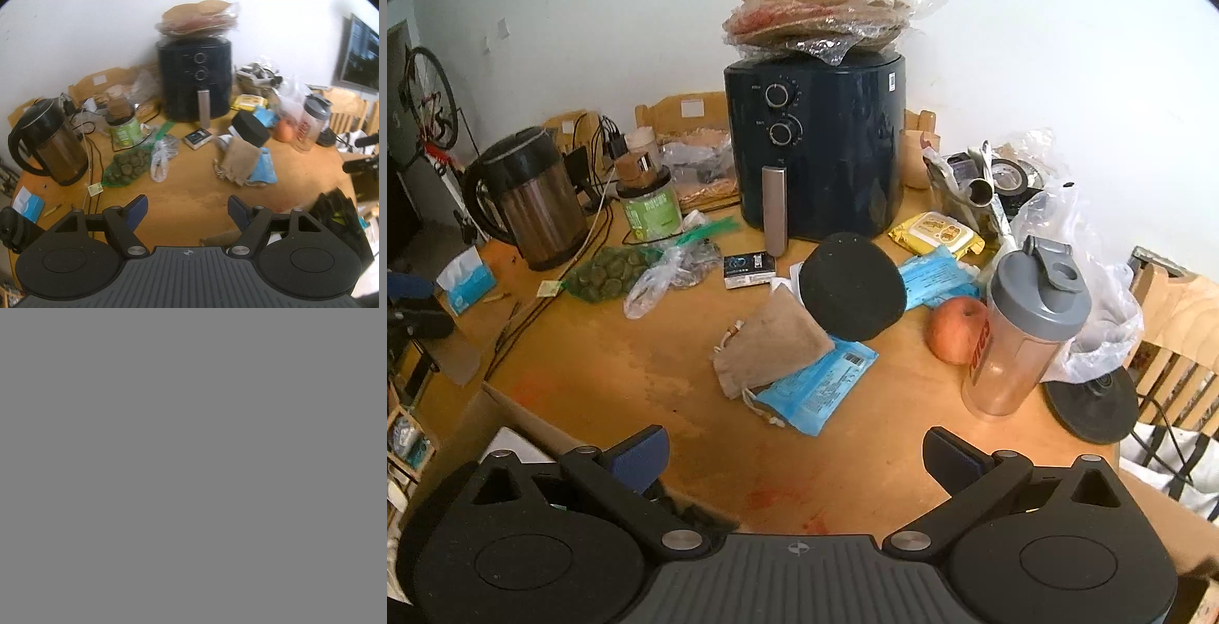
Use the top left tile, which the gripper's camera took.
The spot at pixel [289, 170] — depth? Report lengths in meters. Approximately 0.447 meters.
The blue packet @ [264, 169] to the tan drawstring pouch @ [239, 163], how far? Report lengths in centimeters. Approximately 7.2 centimeters.
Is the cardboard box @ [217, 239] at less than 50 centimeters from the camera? Yes.
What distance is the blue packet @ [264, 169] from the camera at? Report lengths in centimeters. Approximately 44.0 centimeters.
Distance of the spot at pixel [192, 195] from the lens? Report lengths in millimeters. Approximately 424 millimeters.
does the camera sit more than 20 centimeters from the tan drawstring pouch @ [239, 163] Yes.
